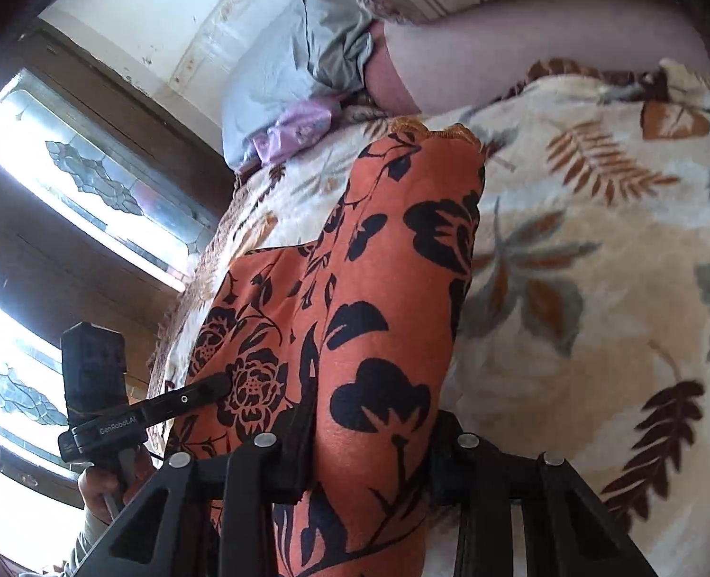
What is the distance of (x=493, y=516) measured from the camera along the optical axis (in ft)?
0.144

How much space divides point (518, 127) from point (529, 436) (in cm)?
35.9

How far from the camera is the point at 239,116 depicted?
0.706 m

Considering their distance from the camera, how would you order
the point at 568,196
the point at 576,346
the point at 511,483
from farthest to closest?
1. the point at 568,196
2. the point at 576,346
3. the point at 511,483

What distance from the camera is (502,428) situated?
164 mm

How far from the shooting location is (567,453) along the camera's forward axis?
127 mm

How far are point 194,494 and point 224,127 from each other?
1.014 metres

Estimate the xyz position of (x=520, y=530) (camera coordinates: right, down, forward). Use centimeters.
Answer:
(9.3, 13.5, 10.1)

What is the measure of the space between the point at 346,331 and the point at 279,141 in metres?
0.582

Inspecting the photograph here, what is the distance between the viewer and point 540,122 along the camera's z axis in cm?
27.6

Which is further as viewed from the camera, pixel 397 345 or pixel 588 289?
pixel 588 289

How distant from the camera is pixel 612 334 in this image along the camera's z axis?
145 millimetres

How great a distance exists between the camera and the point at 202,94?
868mm

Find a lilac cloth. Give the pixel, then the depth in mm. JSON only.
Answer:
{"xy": [296, 124], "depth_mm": 532}

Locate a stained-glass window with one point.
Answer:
(88, 172)

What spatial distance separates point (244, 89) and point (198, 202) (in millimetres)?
562

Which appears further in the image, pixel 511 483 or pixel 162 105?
pixel 162 105

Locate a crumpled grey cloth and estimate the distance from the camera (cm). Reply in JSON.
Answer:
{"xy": [301, 63], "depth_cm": 48.8}

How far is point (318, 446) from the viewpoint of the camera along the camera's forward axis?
77 mm

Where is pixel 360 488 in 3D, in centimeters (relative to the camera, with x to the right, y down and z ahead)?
(0.1, 5.5, 6.7)
